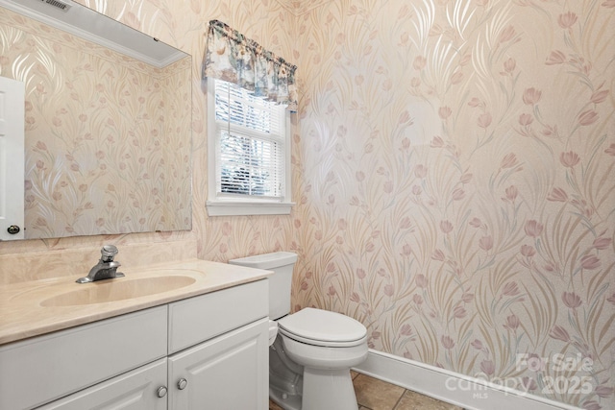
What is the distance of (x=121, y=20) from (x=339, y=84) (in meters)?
1.30

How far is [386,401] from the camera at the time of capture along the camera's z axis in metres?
1.64

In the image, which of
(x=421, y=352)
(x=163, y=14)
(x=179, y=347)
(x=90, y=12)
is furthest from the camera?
(x=421, y=352)

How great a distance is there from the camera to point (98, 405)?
30.5 inches

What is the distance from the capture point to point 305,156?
224 cm

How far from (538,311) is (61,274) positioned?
2.11 metres

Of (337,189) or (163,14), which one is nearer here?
(163,14)

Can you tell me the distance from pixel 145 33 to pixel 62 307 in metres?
1.25

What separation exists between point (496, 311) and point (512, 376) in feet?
1.07

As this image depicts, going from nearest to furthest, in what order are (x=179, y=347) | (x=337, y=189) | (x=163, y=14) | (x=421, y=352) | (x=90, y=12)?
(x=179, y=347) → (x=90, y=12) → (x=163, y=14) → (x=421, y=352) → (x=337, y=189)

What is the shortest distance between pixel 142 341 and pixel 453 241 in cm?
154

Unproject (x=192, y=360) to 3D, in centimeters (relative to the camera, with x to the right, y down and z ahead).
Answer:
(-38, 52, 98)

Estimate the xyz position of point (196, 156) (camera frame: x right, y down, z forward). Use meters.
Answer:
(-0.60, -0.26, 1.60)

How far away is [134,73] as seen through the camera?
4.48ft

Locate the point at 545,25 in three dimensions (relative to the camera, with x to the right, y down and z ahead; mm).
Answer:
(1156, -873, 1430)

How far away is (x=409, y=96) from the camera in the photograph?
5.85 ft

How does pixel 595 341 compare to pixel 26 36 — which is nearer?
pixel 26 36

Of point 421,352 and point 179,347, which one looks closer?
point 179,347

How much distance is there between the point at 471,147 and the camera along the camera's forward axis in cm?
160

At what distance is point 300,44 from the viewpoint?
7.45 feet

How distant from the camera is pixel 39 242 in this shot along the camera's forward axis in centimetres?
110

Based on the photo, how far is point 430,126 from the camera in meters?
1.72

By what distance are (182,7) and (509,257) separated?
213 centimetres
